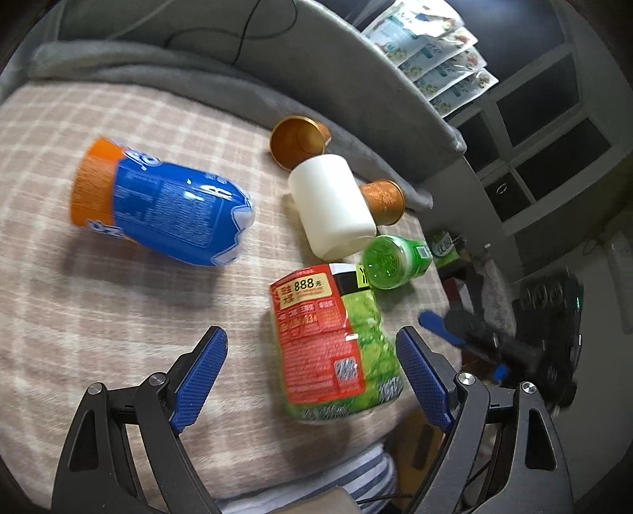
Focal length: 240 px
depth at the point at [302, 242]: 25.5 centimeters
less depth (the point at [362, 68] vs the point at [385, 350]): the point at [385, 350]
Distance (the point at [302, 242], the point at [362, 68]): 28.1 centimeters
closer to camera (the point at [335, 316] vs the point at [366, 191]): the point at [335, 316]
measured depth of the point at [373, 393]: 11.9 centimeters
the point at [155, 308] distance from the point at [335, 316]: 11.7 centimeters
